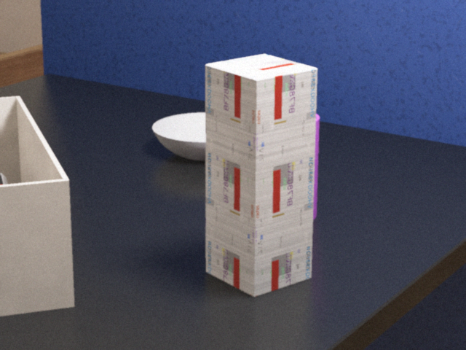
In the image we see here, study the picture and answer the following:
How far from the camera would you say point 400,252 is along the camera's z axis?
3.771ft

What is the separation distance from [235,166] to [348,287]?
160mm

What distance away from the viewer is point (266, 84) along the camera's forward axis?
3.245ft

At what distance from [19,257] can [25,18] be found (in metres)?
3.968

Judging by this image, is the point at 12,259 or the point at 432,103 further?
the point at 432,103

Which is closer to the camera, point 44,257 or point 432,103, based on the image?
point 44,257

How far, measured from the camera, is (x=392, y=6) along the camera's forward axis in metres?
1.499

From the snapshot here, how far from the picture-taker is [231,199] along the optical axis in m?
1.044

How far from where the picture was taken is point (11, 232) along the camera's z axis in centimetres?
98.5

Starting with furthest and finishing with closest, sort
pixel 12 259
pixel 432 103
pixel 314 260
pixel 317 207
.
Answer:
1. pixel 432 103
2. pixel 317 207
3. pixel 314 260
4. pixel 12 259

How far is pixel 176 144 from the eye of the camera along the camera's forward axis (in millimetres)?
1399

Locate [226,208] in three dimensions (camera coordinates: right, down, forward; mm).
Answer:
(-6, 31, 1053)

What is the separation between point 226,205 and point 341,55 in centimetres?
56.5

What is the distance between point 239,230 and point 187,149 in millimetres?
370

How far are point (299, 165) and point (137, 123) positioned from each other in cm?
58.8

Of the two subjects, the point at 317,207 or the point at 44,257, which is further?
the point at 317,207

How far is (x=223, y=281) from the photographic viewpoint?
42.46 inches

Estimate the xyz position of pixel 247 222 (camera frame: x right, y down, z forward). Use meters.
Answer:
(0.013, 0.043, 1.031)

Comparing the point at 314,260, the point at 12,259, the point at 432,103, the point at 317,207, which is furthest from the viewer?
the point at 432,103

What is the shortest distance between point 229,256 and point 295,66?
186 mm

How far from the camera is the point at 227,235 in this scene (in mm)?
1059

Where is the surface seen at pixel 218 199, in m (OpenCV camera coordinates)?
(-0.014, 0.023, 1.060)

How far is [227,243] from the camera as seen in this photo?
1.062 meters
